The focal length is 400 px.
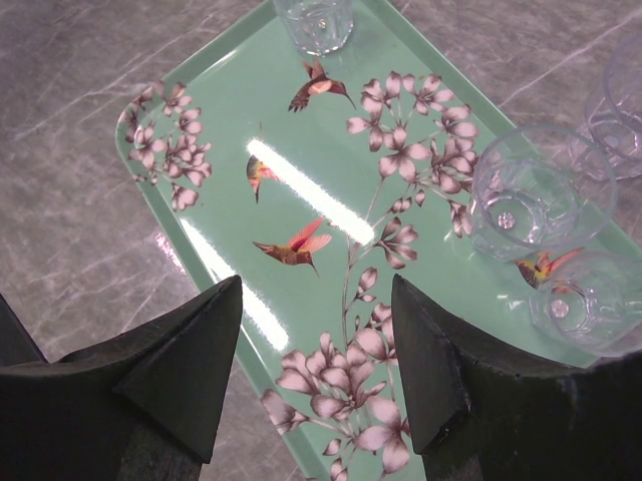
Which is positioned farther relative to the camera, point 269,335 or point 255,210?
point 255,210

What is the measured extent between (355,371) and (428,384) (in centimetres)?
24.6

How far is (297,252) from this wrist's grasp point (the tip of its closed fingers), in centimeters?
20.9

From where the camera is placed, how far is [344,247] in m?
0.349

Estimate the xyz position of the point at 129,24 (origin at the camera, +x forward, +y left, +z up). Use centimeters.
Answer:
(46.9, 23.9, 25.7)

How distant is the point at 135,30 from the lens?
1.522ft

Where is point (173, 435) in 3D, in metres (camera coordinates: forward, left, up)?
(0.085, 0.034, -0.043)

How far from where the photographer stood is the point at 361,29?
0.400 meters

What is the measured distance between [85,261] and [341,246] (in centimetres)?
26.9

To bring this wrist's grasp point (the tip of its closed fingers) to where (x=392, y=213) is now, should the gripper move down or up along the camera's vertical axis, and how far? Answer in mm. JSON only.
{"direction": "up", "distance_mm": 40}

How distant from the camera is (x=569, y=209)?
0.321 meters

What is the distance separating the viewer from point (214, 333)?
11.3 centimetres

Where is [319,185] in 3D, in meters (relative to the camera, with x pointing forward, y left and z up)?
(0.367, 0.008, 0.049)

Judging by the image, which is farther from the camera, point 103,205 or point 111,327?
point 103,205

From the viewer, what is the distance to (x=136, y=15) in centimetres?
47.0

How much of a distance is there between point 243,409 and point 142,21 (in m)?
0.450

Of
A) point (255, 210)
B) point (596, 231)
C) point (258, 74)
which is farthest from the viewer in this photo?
point (258, 74)

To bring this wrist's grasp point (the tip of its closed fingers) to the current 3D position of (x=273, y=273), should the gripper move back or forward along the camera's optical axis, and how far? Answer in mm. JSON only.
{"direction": "forward", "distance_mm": 208}

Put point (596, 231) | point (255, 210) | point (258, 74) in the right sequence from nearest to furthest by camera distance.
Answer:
1. point (596, 231)
2. point (255, 210)
3. point (258, 74)

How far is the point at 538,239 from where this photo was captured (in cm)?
32.0

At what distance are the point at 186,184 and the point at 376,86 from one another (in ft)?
0.696

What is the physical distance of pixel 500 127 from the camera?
343 mm

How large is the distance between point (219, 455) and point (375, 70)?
14.97 inches

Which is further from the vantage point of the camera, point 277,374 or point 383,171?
point 383,171

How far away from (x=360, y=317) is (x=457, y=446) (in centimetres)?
26.5

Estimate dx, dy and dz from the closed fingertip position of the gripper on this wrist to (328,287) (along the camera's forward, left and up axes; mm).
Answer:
(195, -5, -24)

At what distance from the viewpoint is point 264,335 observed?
346mm
